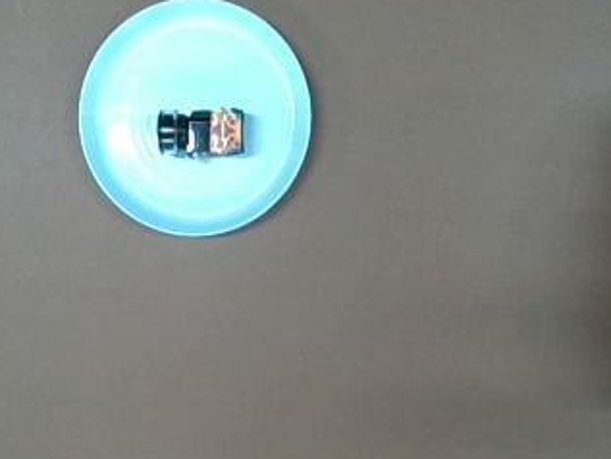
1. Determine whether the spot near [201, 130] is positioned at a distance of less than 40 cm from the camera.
no
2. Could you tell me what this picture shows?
A small black and orange object sits on a light blue plate, which rests on a plain grey-brown surface.
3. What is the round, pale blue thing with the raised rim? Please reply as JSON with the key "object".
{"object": "plate"}
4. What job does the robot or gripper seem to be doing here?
It seems to be putting a small object on a plate or picking it up from there.
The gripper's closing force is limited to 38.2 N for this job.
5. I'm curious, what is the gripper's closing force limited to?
The closing force is limited to 38.2 N.
